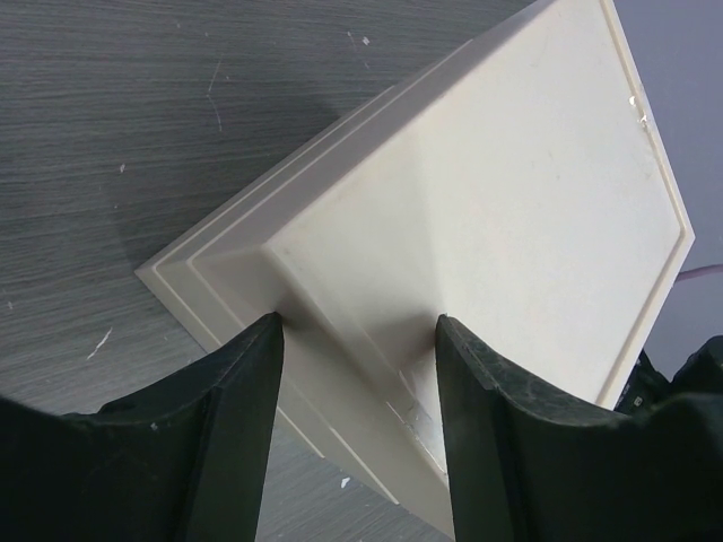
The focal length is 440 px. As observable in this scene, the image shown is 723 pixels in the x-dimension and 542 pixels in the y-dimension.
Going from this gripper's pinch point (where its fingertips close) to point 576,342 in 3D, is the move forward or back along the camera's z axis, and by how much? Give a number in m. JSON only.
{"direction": "forward", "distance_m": 0.046}

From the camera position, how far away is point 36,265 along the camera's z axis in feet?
0.92

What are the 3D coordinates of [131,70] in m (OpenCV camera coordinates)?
(-0.164, -0.144, 0.312)

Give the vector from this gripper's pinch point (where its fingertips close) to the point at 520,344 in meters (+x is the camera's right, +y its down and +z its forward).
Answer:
(0.064, 0.011, 0.022)

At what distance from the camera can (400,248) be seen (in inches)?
5.40

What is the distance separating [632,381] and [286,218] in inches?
15.37

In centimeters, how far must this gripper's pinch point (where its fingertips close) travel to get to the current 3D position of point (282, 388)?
9.0

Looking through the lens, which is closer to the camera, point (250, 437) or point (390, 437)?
point (250, 437)

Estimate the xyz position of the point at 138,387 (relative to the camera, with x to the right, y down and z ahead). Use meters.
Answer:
(-0.158, 0.081, 0.310)

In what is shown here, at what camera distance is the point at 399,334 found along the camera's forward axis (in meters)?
0.14

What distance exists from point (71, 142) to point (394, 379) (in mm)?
282

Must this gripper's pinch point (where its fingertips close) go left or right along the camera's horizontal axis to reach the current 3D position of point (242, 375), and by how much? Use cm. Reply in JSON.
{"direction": "left", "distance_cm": 2.4}

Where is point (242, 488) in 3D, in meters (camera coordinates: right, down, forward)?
(-0.027, 0.050, 0.101)

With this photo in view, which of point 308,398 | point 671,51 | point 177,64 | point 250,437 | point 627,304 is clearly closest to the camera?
point 250,437

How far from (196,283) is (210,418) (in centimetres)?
12.5

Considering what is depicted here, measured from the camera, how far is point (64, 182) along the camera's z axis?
288mm

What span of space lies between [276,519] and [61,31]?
1.294 ft

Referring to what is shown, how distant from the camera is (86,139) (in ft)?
0.97

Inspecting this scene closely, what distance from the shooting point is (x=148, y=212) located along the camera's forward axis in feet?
1.04

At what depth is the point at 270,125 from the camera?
0.37 metres

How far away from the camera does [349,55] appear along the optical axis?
41.7cm

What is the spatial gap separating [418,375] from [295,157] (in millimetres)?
265

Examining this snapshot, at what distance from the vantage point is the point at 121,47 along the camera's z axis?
1.013 feet

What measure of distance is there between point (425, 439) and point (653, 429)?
108 mm

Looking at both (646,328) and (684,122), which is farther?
(684,122)

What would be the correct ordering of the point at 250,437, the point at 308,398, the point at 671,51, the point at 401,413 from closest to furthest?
1. the point at 250,437
2. the point at 401,413
3. the point at 308,398
4. the point at 671,51
